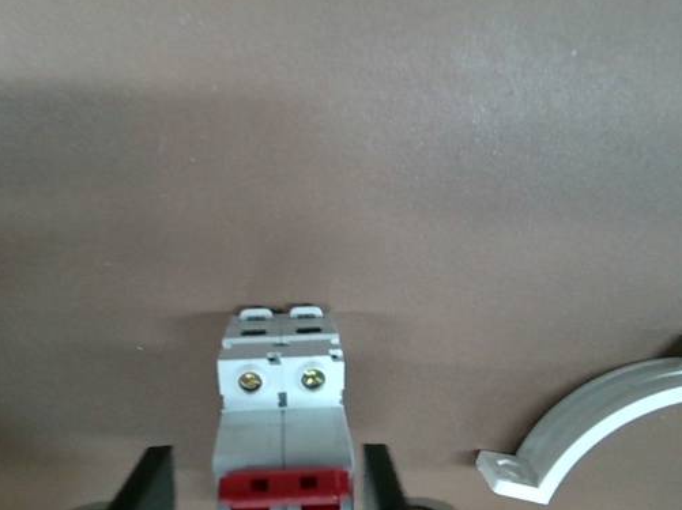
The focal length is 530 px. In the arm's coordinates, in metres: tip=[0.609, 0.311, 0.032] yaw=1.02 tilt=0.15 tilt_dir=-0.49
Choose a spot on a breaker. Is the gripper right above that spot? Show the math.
Breaker: pixel (282, 493)
Going straight down, the gripper lands at: (266, 468)
Gap right in the image ~ 0.005 m
Gap up in the image ~ 0.016 m (measured in the arm's xy plane; from this camera angle, the point appears below the landing spot)
Image right, in the arm's axes = (cos(yaw), sin(yaw)) = (cos(1.02), sin(1.02)) = (0.523, 0.852)
Image up, in the arm's axes = (-sin(yaw), cos(yaw)) = (-0.852, 0.523)
Move = gap right * image right + gap up * image up = 0.005 * (0.523, 0.852) + 0.016 * (-0.852, 0.523) = (-0.011, 0.013) m
Target = tip + move = (0.609, 0.311) + (-0.011, 0.013) = (0.598, 0.324) m
Distance to move = sqrt((-0.011)**2 + 0.013**2) = 0.017 m
Lined up (within 0.02 m)? 0.017 < 0.02, so yes
